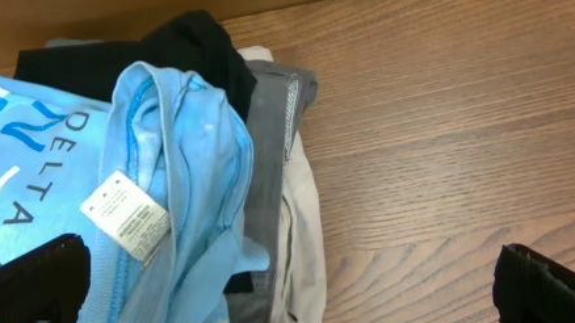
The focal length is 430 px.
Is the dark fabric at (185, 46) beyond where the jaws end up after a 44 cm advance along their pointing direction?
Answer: No
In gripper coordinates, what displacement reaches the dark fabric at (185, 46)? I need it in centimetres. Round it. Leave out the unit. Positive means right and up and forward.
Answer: [-8, -2, 22]
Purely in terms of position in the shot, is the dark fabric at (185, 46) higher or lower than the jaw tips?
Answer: Higher
